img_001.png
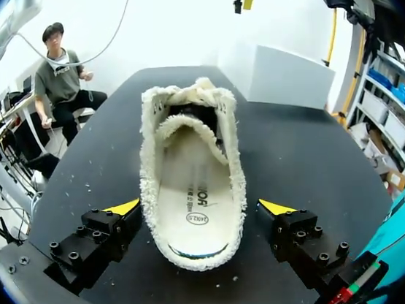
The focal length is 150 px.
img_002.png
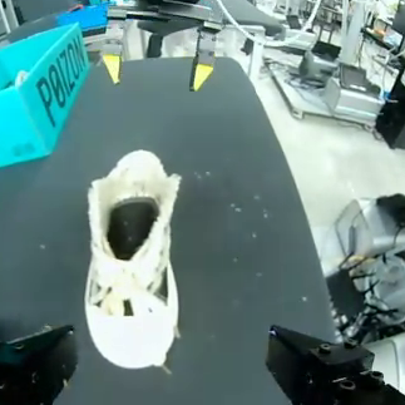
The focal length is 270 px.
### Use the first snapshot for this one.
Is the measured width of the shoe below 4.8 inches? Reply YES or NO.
YES

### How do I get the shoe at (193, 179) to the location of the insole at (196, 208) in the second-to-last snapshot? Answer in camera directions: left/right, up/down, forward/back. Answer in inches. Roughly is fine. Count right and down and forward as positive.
(0, 1, -1)

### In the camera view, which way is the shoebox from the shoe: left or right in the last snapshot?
left

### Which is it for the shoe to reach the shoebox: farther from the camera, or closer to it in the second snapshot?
farther

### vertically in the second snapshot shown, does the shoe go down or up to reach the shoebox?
up

